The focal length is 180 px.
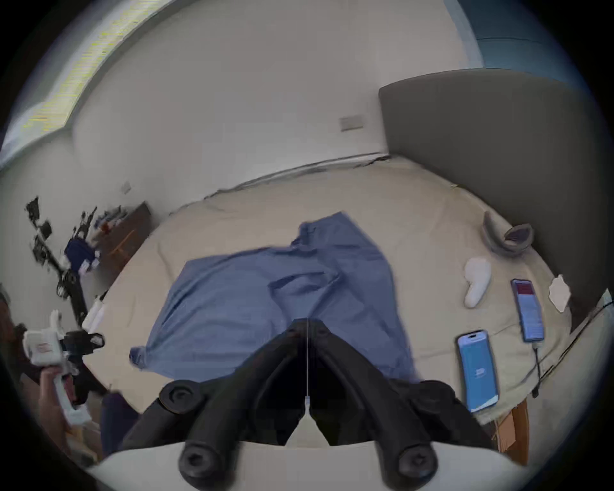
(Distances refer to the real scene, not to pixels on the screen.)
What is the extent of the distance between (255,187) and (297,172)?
0.296m

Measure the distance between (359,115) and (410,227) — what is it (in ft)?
3.482

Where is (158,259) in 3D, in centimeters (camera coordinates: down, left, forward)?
(6.7, 72.9, 69.7)

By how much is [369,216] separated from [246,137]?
43.23 inches

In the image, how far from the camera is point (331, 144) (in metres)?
1.204

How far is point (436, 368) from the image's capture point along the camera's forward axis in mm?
203

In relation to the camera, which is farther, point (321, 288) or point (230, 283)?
point (230, 283)

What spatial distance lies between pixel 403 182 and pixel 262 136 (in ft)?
3.269

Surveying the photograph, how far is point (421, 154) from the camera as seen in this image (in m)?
0.775

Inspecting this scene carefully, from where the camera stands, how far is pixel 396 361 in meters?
0.234

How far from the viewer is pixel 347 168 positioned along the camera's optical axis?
39.85 inches

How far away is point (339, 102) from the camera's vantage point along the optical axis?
0.999 m

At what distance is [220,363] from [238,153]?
4.403 ft

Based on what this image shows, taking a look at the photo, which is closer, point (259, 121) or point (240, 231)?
point (240, 231)

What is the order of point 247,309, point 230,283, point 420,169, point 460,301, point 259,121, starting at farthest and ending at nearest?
point 259,121 > point 420,169 > point 230,283 > point 247,309 > point 460,301

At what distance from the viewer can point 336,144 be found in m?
1.203

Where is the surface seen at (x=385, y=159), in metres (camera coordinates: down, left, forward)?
(-0.558, -0.512, 1.025)

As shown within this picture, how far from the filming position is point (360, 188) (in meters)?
0.756

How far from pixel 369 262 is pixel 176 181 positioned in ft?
5.433

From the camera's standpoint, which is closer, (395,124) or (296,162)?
(395,124)

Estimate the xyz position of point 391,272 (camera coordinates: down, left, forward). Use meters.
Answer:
(0.060, -0.191, 0.380)

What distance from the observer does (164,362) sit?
293 millimetres

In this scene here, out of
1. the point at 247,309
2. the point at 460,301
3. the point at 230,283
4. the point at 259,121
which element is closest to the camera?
the point at 460,301
